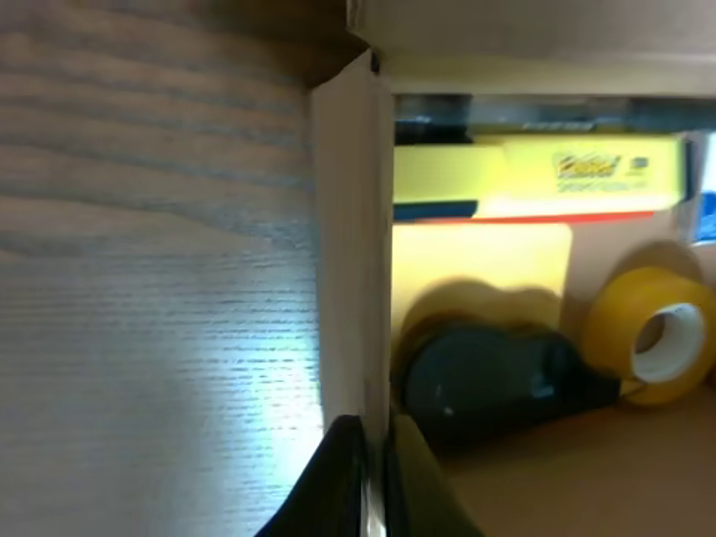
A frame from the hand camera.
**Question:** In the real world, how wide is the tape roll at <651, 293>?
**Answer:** 0.059 m

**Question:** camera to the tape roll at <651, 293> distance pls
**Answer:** 0.194 m

